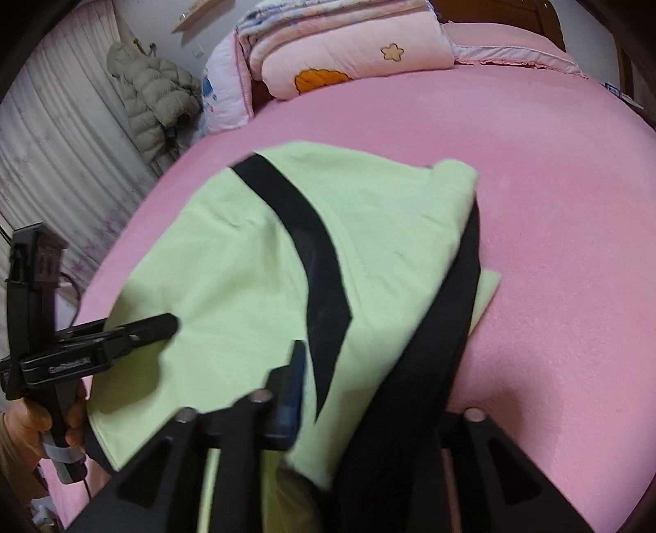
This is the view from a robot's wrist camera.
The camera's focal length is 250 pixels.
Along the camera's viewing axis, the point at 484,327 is 13.2 centimetres out.
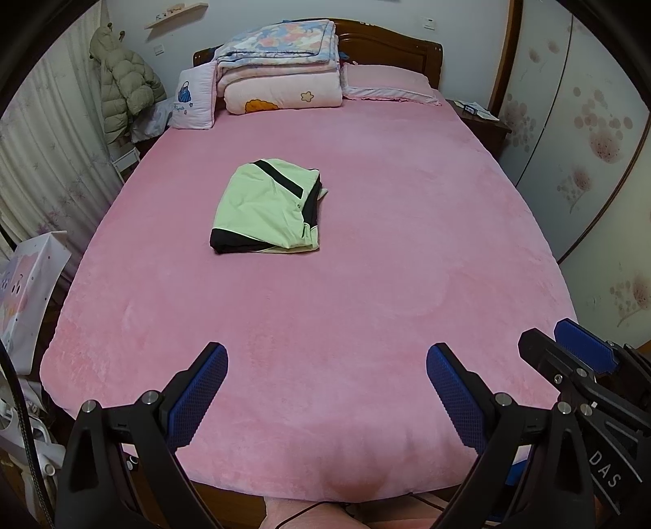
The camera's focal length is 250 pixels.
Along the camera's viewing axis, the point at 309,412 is 39.8 centimetres out.
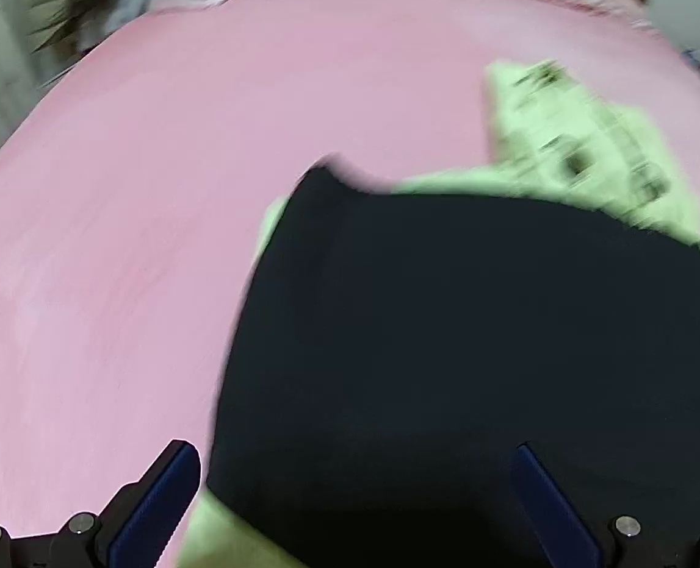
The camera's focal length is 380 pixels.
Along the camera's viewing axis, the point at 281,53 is 41.8 centimetres out.
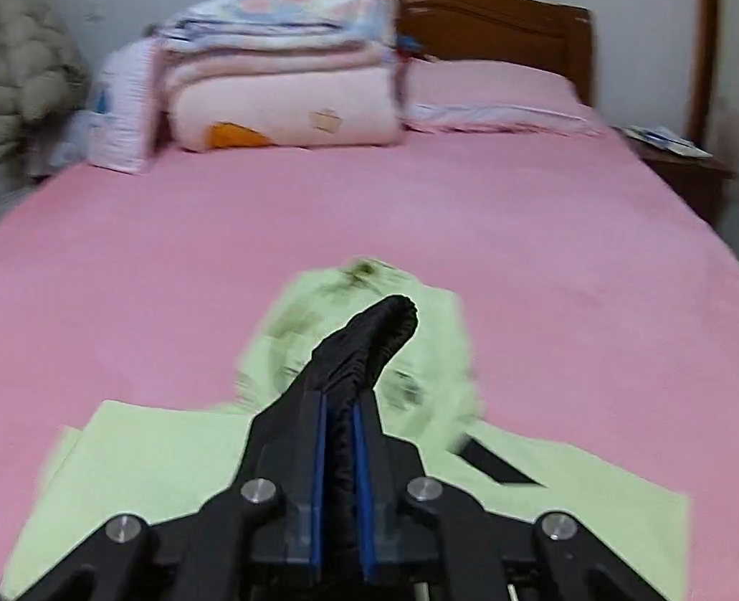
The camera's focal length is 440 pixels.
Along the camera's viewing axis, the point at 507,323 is 52.2 centimetres out.
